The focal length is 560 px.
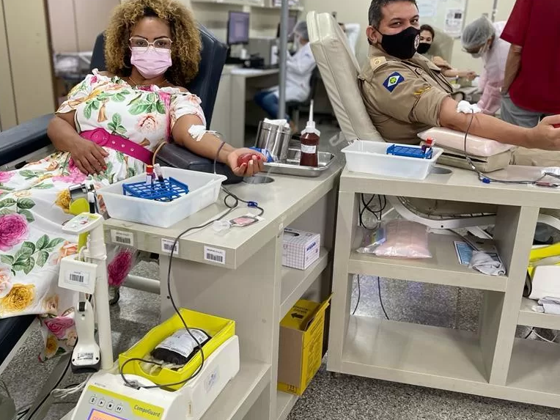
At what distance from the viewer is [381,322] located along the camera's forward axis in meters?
2.00

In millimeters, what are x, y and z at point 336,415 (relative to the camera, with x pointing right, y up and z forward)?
(165, -608, 1655)

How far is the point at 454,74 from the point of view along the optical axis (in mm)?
2954

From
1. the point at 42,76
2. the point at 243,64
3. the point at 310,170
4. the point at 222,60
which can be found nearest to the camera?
the point at 310,170

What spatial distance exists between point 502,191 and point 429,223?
1.28 ft

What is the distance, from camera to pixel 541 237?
6.12 feet

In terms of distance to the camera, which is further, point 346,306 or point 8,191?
point 346,306

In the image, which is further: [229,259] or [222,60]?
[222,60]

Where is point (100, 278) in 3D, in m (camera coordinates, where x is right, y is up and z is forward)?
(-0.32, -0.12, 0.97)

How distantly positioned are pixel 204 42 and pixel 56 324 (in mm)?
1045

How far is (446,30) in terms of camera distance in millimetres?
5933

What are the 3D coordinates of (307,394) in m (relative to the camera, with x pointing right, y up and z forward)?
(0.08, -0.57, 1.74)

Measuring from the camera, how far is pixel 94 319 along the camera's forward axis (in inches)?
39.8

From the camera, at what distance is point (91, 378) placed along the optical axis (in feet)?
3.32

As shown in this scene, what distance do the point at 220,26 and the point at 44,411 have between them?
14.4ft

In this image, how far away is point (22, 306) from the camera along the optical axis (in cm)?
122

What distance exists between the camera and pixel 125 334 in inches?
79.5

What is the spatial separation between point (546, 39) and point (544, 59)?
0.09 metres

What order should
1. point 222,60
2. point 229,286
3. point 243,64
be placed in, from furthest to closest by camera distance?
point 243,64
point 222,60
point 229,286

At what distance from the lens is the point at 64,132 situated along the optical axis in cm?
161

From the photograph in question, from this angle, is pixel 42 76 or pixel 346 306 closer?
pixel 346 306

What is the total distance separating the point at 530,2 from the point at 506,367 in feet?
5.70

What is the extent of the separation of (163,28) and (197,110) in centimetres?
28
